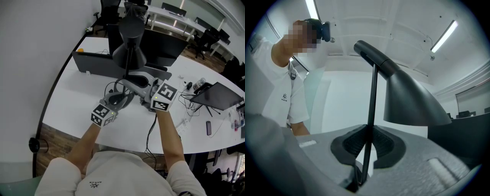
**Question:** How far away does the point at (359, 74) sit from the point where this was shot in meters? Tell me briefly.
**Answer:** I'd say 1.71 meters.

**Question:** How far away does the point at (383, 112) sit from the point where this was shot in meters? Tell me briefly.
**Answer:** I'd say 1.42 meters.

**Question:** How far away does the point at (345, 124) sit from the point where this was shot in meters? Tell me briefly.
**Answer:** I'd say 1.30 meters.

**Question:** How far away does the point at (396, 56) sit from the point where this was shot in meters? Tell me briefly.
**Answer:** I'd say 2.03 meters.

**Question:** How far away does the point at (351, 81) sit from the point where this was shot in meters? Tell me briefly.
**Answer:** I'd say 1.63 meters.

